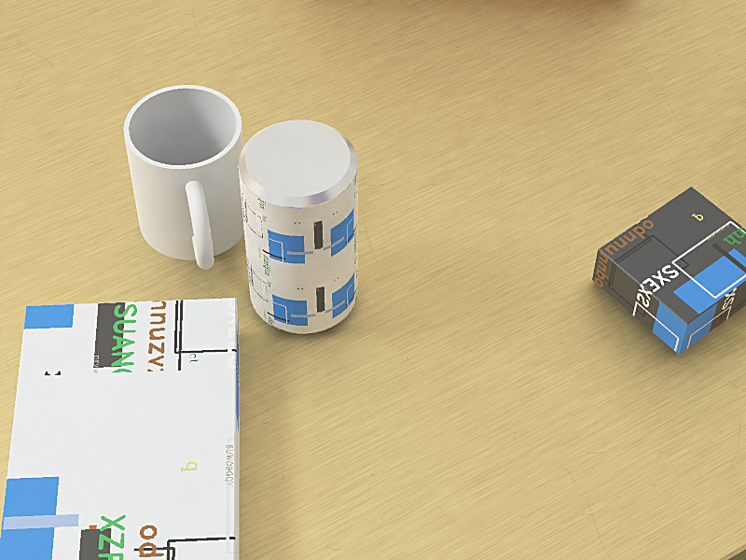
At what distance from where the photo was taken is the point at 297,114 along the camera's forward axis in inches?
40.81

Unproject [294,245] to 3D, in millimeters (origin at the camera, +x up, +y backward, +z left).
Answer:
(19, -852, 44)

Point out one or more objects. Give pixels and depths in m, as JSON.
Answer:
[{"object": "mug", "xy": [189, 189], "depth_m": 0.896}]

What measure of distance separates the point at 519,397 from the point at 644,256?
4.60 inches

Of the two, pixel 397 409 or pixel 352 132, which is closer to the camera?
pixel 397 409

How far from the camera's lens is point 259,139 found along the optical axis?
33.57 inches

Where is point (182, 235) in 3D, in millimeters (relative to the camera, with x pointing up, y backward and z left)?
(27, -938, 117)

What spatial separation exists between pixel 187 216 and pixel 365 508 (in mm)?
211

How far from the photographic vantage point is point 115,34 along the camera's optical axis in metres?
1.086

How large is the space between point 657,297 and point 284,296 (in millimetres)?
219

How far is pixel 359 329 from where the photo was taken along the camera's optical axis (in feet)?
3.027

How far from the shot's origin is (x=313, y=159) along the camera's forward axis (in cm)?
84.4

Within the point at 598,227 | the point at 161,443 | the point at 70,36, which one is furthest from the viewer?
the point at 70,36

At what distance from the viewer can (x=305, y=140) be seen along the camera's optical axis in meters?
0.853

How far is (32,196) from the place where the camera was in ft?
3.243

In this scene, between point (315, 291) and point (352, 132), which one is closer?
point (315, 291)

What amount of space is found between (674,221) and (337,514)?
27.9 centimetres

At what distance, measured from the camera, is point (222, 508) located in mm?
807
